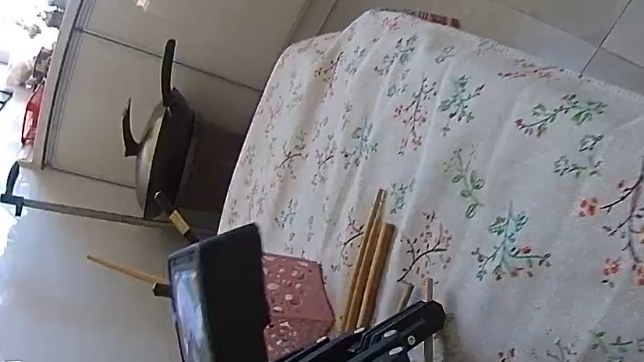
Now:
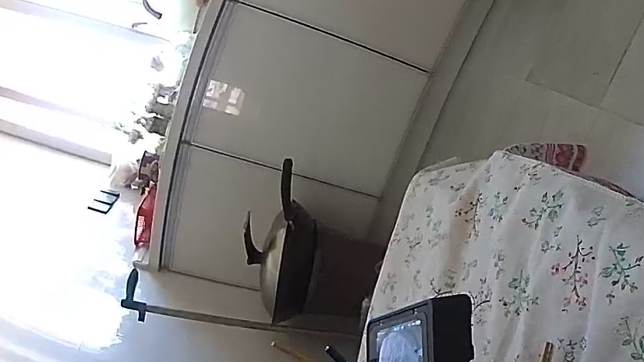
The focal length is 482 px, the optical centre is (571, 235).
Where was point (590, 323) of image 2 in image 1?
[422, 161]
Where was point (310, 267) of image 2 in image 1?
[183, 159]
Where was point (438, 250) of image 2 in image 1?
[294, 113]
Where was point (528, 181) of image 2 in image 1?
[386, 31]
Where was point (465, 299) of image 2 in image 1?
moved
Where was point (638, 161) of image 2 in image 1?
[516, 47]
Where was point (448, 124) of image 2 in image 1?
[337, 18]
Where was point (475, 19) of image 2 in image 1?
out of view
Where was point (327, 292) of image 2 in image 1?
[198, 186]
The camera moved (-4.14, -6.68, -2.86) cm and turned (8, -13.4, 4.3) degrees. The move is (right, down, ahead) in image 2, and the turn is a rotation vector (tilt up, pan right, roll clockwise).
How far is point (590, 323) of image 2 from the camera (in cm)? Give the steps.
In image 1: (422, 161)
Lens distortion: too large to triangulate
Depth ≈ 36.7 cm
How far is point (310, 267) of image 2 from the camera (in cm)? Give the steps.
In image 1: (183, 159)
Lens distortion: too large to triangulate
Depth ≈ 106.9 cm
